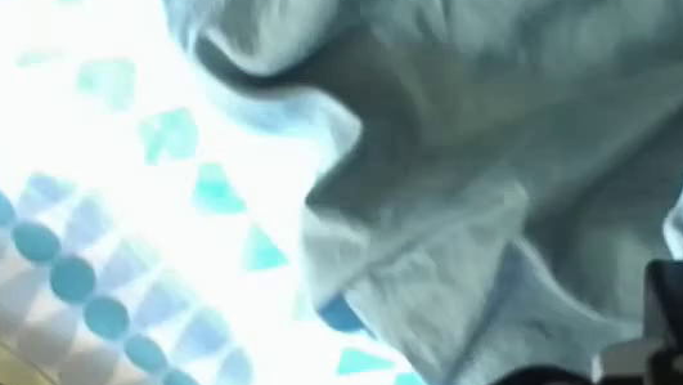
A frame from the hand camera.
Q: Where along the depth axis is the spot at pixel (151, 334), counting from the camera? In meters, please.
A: Somewhere near 0.375 m.
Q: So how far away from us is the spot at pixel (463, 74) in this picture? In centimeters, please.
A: 26.6 cm or so.
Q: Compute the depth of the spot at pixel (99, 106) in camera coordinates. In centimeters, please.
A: It's roughly 33.6 cm from the lens.
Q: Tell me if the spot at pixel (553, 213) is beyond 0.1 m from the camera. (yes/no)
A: Yes
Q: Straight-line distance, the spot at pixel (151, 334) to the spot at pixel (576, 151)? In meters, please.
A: They're about 0.197 m apart.
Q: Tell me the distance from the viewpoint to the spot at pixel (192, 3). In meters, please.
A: I'd estimate 0.274 m.
